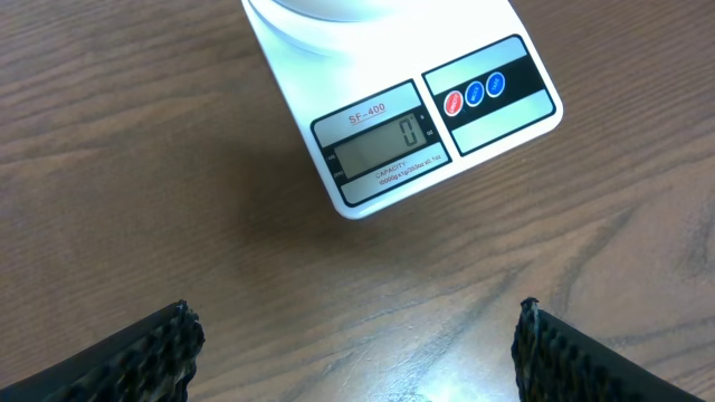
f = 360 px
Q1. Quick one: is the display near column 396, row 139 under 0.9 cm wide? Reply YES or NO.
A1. NO

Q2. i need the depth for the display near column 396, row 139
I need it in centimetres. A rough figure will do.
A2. 21 cm

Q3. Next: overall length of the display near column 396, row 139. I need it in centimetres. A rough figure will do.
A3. 5 cm

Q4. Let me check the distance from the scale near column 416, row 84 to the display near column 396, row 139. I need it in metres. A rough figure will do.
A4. 0.04 m

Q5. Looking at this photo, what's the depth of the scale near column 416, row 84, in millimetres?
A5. 216 mm

